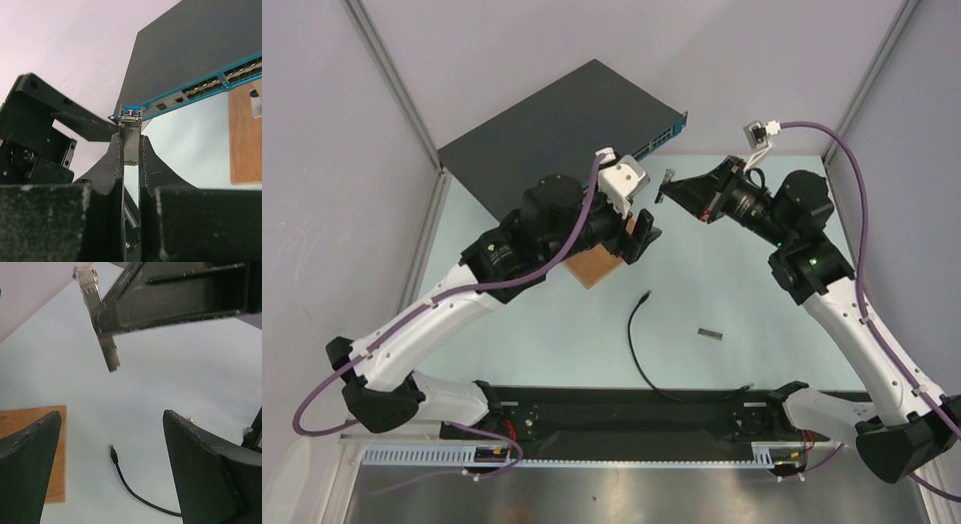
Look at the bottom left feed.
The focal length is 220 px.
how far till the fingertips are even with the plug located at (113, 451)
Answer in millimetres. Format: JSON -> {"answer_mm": 128}
